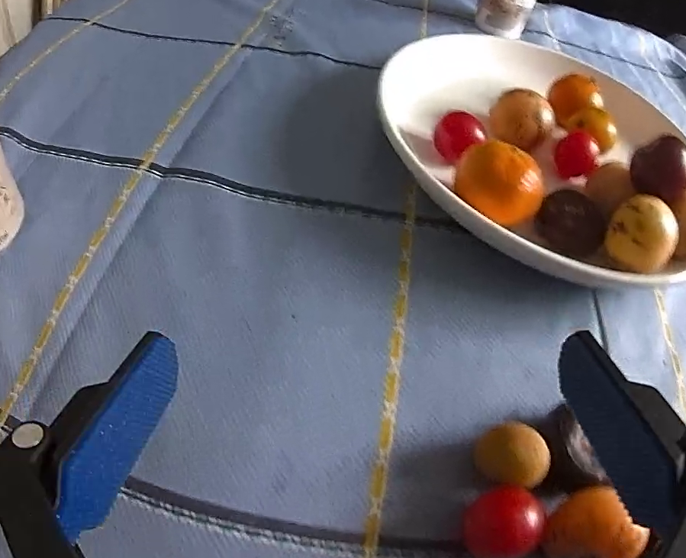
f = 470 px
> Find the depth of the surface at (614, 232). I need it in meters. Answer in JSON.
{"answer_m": 0.209}
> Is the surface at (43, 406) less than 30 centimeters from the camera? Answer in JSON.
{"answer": true}
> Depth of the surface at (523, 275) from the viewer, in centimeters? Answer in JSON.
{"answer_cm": 23.5}
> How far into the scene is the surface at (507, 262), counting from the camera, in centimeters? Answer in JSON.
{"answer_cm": 24.0}
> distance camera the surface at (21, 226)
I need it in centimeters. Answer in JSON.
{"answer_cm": 21.9}
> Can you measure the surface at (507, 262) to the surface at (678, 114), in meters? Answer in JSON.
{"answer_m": 0.349}
